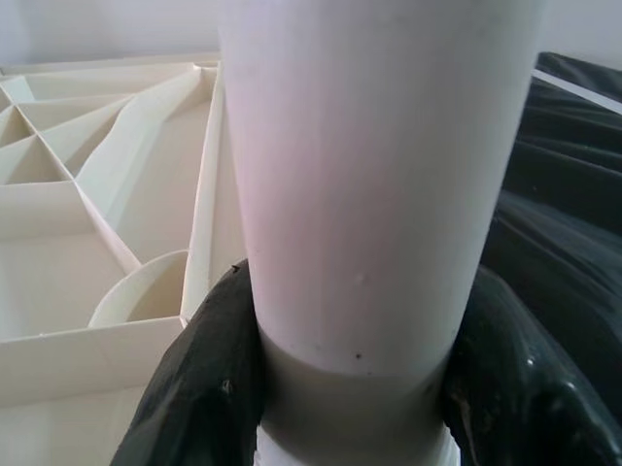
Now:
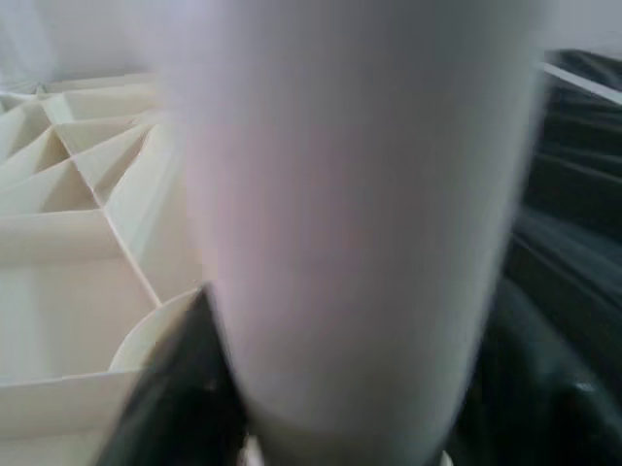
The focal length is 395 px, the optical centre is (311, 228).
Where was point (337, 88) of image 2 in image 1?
out of view
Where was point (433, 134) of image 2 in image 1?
out of view
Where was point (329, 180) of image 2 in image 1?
out of view
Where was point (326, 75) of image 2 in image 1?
out of view
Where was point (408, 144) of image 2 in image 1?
out of view
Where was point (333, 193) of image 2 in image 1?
out of view
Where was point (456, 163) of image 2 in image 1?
out of view
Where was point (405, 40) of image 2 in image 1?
out of view
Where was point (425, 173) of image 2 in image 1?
out of view
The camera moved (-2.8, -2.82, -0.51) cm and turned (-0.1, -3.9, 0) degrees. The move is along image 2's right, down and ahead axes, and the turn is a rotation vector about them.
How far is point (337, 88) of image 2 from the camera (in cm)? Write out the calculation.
In image 1: out of view, so can't triangulate
Depth ≈ 4.8 cm
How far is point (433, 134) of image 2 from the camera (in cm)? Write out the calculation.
In image 1: out of view, so can't triangulate
Depth ≈ 4.9 cm
